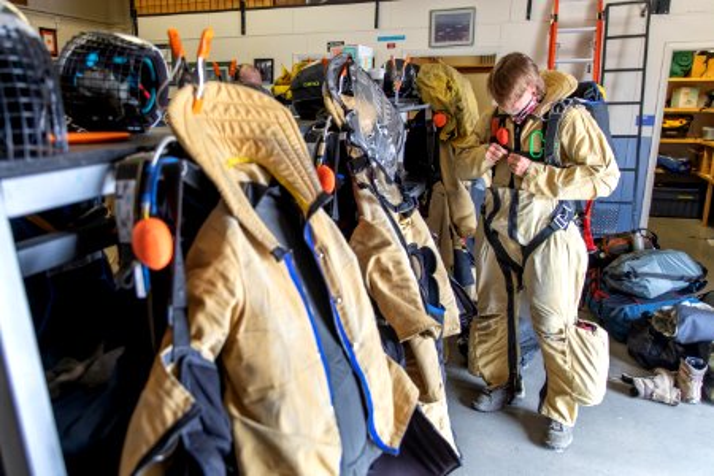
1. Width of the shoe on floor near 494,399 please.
0.1 m
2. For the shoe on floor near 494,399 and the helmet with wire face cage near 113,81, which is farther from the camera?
the shoe on floor
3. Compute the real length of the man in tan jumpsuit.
1.6 m
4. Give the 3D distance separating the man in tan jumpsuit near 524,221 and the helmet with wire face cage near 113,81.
1.8 m
